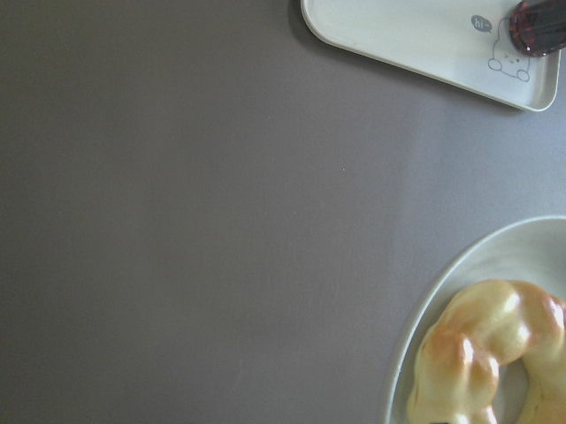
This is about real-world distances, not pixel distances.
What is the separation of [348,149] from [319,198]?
5.2 centimetres

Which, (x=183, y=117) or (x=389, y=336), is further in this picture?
(x=389, y=336)

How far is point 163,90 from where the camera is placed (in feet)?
1.025

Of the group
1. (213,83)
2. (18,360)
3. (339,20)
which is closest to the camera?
(18,360)

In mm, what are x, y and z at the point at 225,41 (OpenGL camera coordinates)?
(-47, 139, -330)

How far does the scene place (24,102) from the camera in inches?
11.09

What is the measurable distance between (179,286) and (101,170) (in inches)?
4.03

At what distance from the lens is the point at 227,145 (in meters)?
0.328

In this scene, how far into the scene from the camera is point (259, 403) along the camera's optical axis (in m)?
0.332

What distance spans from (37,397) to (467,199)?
0.400 meters

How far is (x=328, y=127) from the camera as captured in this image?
14.13 inches

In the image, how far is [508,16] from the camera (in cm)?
43.6

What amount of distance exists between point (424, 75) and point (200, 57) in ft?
0.701

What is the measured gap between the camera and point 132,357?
0.300m

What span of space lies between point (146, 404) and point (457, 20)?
1.464 feet

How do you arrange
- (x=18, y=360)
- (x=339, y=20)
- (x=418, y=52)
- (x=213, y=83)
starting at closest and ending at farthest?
(x=18, y=360), (x=213, y=83), (x=339, y=20), (x=418, y=52)

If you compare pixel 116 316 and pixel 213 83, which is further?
pixel 213 83

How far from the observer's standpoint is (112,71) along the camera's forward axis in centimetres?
30.1

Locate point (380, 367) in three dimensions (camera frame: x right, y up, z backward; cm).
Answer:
(8.7, -13.7, -36.9)

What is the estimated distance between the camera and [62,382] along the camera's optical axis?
28.4 cm

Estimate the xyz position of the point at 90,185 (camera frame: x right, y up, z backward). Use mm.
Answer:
(-138, 21, -294)

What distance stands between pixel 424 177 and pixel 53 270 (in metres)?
0.322

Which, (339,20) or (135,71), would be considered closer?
(135,71)
